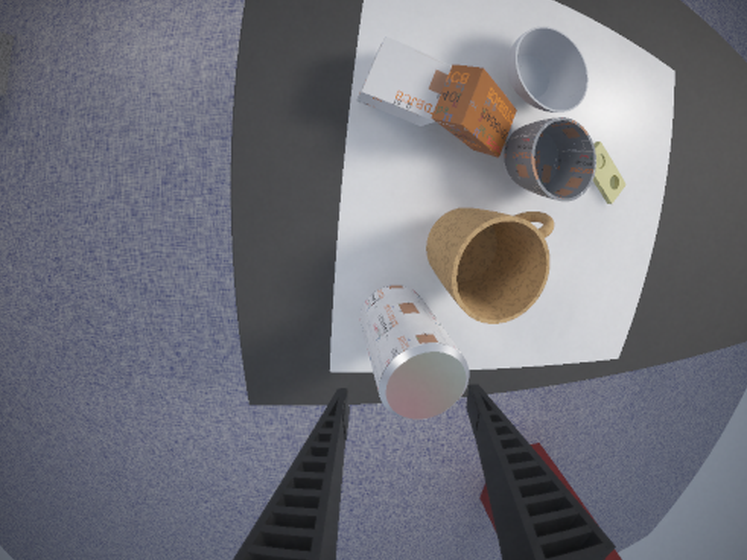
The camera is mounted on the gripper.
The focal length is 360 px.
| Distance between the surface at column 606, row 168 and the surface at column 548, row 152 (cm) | 8.2 |
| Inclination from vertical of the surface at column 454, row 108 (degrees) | 38 |
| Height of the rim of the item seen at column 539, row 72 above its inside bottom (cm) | 4.1 |
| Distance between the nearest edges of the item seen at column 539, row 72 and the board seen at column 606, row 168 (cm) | 6.9 |
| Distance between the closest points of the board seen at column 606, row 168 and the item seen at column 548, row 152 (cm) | 3.0 |
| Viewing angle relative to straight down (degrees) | 21 |
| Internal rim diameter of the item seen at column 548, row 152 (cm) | 6.9 |
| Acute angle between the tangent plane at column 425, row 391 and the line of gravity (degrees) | 90 |
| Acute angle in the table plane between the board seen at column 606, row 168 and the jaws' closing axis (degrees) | 43 |
